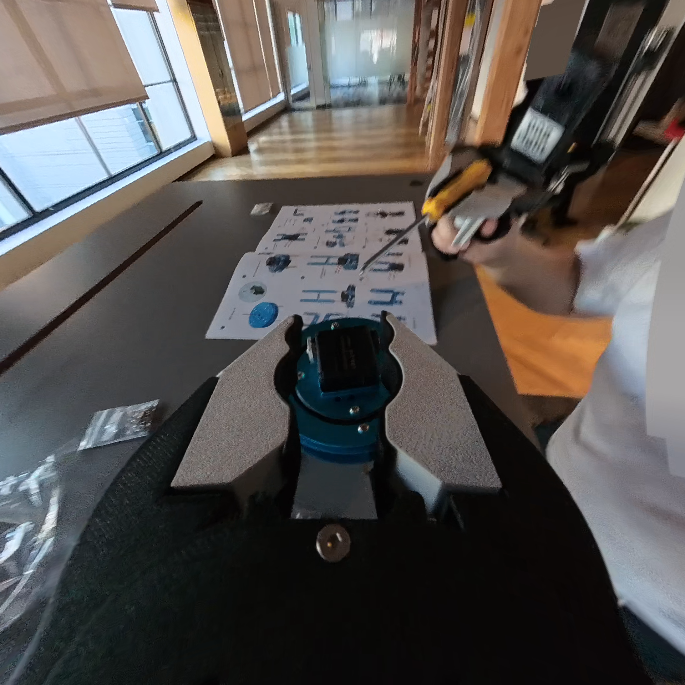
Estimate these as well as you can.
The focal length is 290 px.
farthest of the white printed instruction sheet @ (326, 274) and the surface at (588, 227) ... The surface at (588, 227).
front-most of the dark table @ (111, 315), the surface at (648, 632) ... The surface at (648, 632).
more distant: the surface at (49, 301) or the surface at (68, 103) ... The surface at (68, 103).
